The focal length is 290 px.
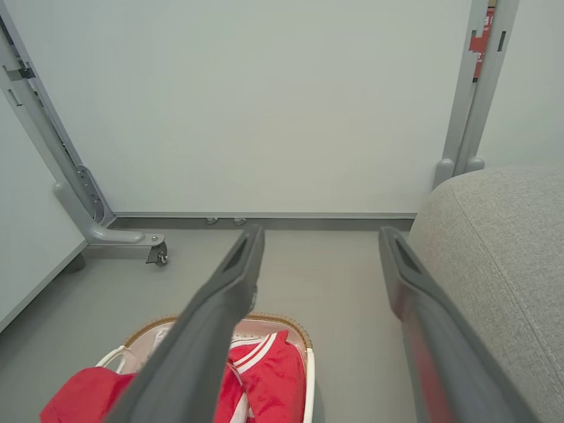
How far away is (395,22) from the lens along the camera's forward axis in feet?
1.825

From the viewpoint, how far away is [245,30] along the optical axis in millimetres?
618

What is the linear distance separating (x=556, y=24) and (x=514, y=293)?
0.590 meters

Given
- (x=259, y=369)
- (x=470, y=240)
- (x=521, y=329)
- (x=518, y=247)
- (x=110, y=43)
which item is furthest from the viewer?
(x=110, y=43)

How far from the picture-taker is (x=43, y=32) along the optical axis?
693 mm

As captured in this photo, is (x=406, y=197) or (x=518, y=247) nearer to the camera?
(x=518, y=247)

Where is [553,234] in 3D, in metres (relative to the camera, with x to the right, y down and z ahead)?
(0.279, 0.022, 0.259)

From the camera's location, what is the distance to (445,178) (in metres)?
0.685

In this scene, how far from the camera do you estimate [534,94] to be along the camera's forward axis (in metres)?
0.561

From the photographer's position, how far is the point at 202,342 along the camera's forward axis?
0.068 metres

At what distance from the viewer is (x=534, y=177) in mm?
347

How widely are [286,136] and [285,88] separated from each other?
0.109 metres

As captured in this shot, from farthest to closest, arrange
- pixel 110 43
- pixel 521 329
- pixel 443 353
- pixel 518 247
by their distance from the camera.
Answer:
pixel 110 43 > pixel 518 247 > pixel 521 329 > pixel 443 353

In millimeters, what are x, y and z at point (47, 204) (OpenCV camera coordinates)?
(-573, -17, 746)

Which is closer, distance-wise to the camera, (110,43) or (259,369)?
(259,369)

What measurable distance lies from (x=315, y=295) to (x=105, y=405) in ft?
1.472

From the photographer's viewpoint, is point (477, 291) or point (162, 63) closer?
point (477, 291)

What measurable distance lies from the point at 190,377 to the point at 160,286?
80.0cm

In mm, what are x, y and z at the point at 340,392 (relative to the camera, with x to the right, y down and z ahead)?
(106, 332, 489)

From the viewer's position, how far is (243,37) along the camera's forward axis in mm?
626

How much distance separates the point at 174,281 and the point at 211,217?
0.219m

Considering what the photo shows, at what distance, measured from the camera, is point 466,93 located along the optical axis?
23.39 inches

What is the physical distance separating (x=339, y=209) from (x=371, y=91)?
0.313 m
